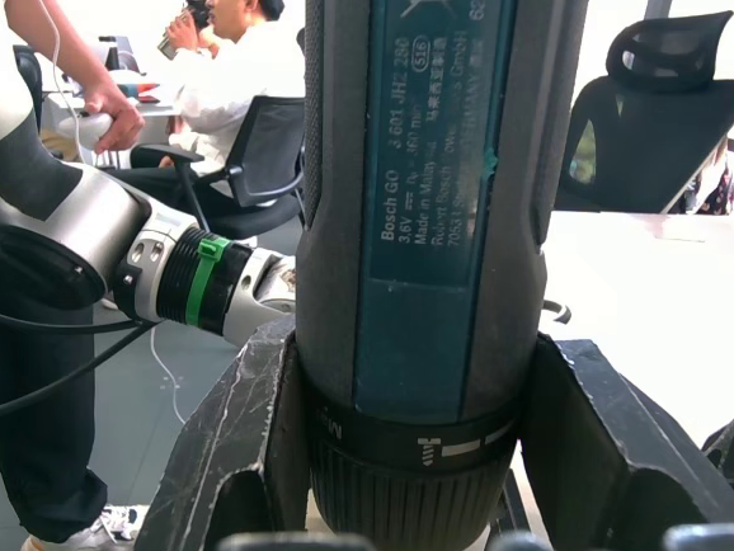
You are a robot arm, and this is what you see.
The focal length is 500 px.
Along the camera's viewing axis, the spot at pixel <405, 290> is 2.5 in out.
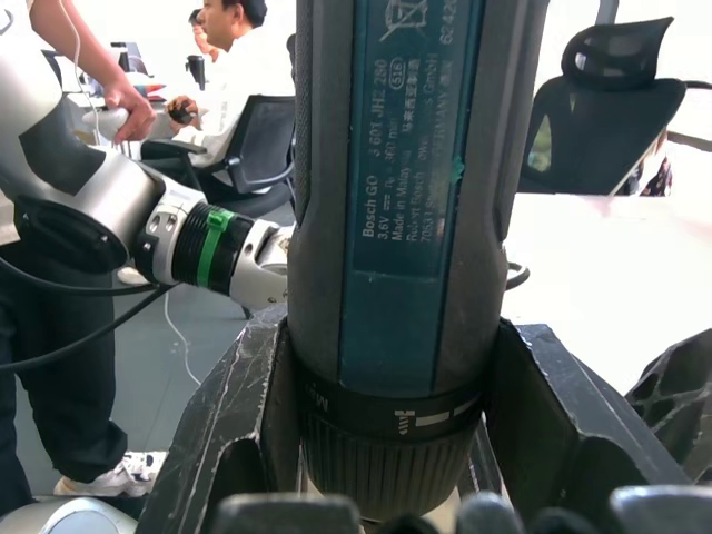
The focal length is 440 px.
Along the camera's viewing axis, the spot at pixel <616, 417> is 2.3 in out.
